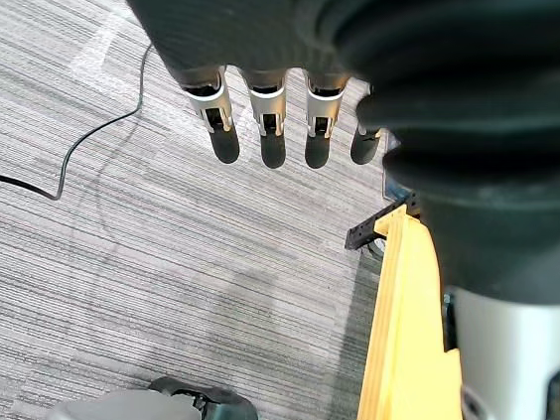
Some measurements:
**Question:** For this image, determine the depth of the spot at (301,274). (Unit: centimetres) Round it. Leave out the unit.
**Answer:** 63

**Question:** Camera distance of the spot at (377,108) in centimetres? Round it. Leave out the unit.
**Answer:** 6

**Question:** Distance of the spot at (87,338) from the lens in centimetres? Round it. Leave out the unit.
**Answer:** 52

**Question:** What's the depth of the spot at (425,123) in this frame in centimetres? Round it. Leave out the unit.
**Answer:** 5

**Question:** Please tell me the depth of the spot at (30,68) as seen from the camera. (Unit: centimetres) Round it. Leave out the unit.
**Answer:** 64

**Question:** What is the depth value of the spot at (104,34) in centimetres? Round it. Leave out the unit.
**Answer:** 72

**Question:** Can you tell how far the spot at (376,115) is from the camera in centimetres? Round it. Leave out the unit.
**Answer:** 6

